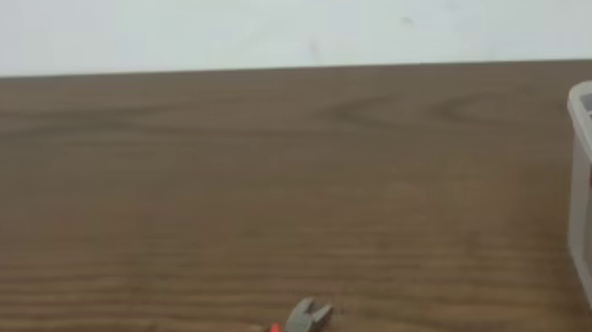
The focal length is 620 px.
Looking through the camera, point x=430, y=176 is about 16.8 inches away.
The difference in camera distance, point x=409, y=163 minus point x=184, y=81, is -6.5 inches.
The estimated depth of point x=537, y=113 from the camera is 19.2 inches.
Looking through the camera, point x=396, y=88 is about 21.8 inches away.
